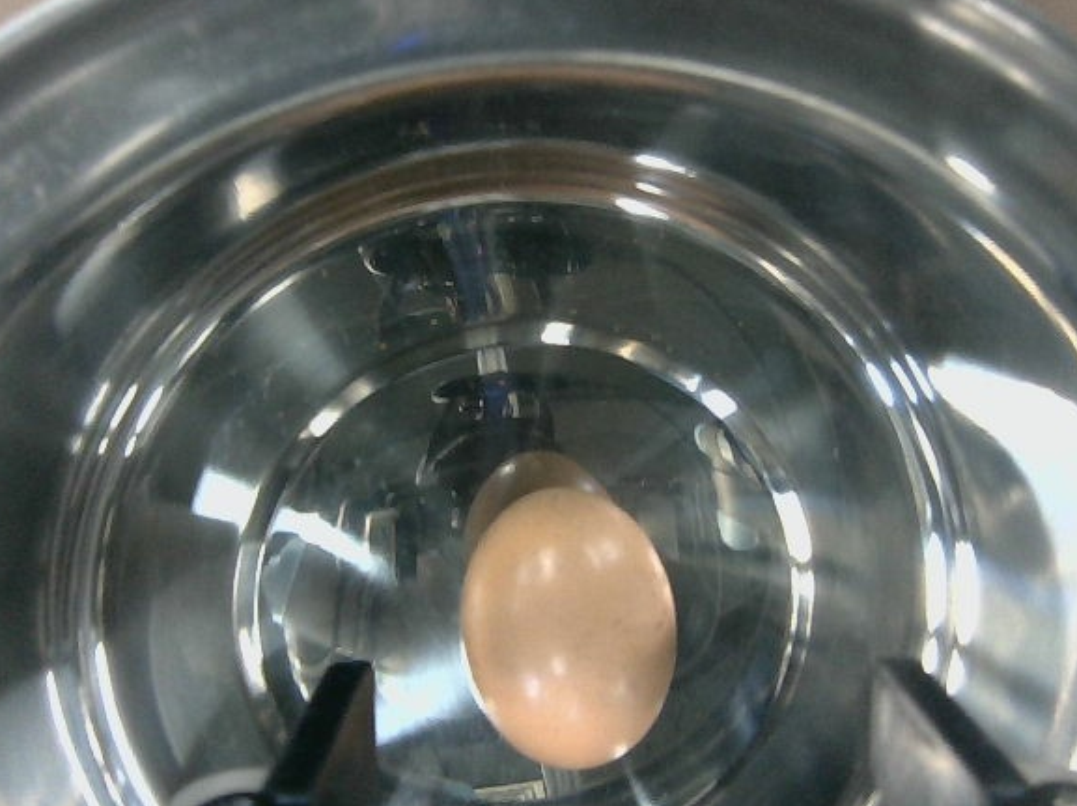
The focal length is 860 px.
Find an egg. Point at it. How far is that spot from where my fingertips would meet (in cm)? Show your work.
Where the fingertips would meet: pixel (618, 686), depth ≈ 16.0 cm
Egg: pixel (566, 622), depth ≈ 16.0 cm
Forward = object depth - fingertip depth = 16.0 - 16.0 = 0.0 cm
Right of the fingertips ≈ -1.0 cm
Down from the fingertips ≈ -1.2 cm
Distance = √(forward² + right² + down²) = √(0.0² + (-1.0)² + (-1.2)²) = 1.6 cm
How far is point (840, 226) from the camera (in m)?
0.153
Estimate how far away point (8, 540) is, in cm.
14.2
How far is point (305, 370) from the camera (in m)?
0.181
